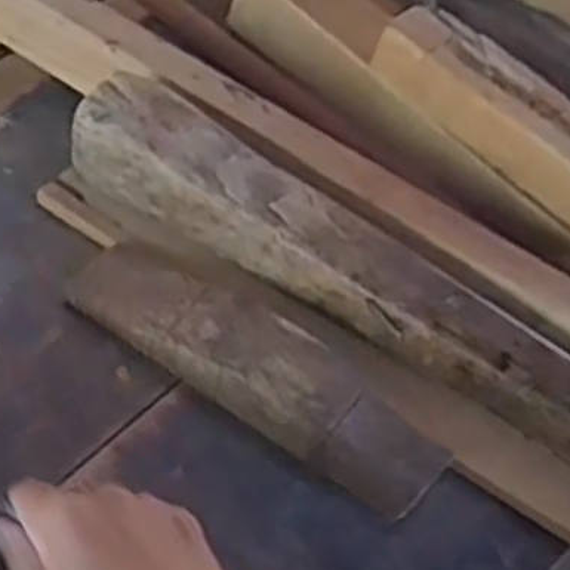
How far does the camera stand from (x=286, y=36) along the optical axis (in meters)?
0.658

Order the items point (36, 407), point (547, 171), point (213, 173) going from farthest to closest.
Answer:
1. point (547, 171)
2. point (213, 173)
3. point (36, 407)

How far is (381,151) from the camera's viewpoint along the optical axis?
2.129 ft

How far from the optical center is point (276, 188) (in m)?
0.533

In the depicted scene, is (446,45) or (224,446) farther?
(446,45)

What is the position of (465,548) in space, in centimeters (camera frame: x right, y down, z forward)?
(8.9, 13.1, 49.2)

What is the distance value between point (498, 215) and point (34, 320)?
0.279 m

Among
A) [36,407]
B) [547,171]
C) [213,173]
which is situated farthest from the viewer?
[547,171]

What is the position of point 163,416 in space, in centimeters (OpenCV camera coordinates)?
(-6.2, 6.7, 49.9)

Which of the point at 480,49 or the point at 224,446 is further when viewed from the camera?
the point at 480,49

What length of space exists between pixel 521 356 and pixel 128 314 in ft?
0.650

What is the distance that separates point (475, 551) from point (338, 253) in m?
0.163

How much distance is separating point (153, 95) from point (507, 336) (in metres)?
0.224

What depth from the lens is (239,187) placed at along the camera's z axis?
0.530m

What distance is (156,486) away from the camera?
18.78 inches

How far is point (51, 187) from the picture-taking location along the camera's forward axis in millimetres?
571

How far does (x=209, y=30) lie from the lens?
682mm

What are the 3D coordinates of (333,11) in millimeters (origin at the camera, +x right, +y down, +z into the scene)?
(27, -168, 667)

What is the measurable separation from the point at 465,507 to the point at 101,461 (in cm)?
18.6

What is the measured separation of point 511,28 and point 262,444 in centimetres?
36.9

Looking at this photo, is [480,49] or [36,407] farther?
[480,49]

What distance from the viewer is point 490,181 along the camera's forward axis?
609 millimetres

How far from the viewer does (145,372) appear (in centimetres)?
51.3
